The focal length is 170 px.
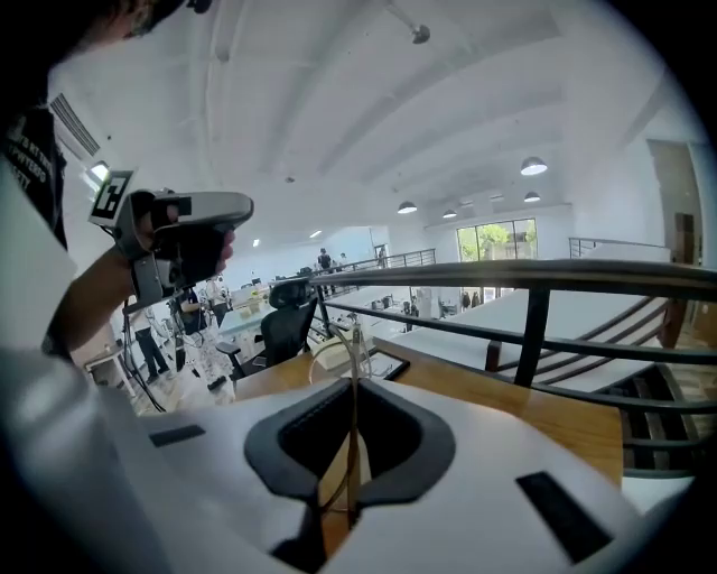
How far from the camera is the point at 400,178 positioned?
14.982 ft

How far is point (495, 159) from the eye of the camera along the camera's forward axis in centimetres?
315.3

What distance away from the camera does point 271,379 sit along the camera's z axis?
549 millimetres

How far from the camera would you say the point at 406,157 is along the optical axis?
3531 mm

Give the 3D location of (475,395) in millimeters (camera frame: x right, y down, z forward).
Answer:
(278, 245, 320)

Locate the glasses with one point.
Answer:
[352,360]

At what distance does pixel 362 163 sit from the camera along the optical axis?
378.6 cm

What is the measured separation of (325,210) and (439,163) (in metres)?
3.555

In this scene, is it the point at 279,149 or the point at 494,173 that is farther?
the point at 494,173

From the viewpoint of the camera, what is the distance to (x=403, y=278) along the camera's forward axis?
652 mm

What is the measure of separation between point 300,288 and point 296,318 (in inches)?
8.03

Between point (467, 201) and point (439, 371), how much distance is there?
6620mm

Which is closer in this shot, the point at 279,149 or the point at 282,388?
the point at 282,388

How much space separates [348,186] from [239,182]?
2.997 m

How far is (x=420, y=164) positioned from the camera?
153.81 inches

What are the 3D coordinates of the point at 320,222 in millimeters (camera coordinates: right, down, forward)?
(-1086, -2008, 4579)

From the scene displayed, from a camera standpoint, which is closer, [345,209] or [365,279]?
[365,279]

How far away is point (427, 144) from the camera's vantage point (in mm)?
3058
